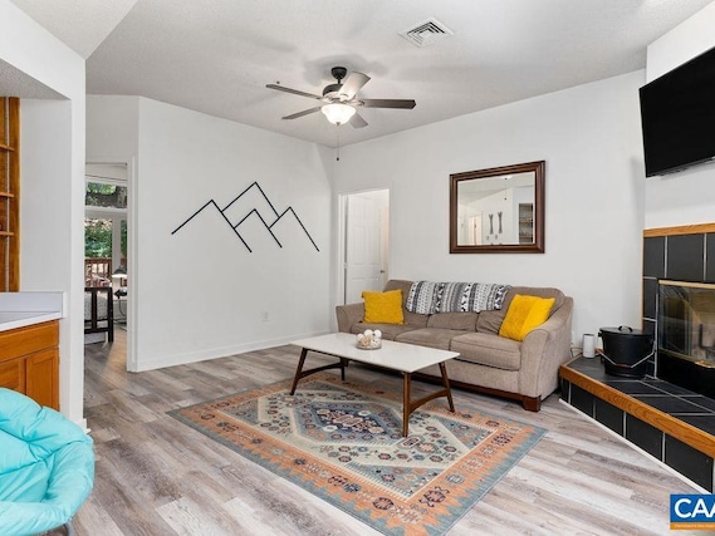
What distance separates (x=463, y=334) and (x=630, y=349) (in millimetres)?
1279

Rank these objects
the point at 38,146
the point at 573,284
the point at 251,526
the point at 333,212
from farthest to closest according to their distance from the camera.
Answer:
the point at 333,212 > the point at 573,284 > the point at 38,146 > the point at 251,526

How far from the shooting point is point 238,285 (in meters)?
5.10

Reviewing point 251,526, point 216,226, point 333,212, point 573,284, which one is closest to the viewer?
point 251,526

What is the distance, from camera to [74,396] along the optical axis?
9.04ft

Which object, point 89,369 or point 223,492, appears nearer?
point 223,492

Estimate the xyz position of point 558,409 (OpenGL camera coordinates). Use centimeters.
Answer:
(154, -108, -329)

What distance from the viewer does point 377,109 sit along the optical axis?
4.58 m

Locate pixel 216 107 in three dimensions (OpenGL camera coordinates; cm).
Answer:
(-149, 170, -453)

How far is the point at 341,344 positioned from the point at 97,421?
180cm

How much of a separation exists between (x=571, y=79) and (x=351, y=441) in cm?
353

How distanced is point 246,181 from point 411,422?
3.48 meters

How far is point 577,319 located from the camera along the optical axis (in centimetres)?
395

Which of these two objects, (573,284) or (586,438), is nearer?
(586,438)

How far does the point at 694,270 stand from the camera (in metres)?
2.74

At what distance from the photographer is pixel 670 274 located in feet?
9.66

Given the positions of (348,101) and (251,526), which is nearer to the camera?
(251,526)

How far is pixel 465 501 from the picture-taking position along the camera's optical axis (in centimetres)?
205

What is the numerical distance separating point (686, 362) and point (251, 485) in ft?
9.07

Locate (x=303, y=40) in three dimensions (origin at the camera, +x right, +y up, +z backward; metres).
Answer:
(-0.39, 1.63, -3.08)

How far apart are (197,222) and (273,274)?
1168 millimetres

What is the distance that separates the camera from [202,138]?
475cm

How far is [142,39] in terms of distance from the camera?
10.2 ft
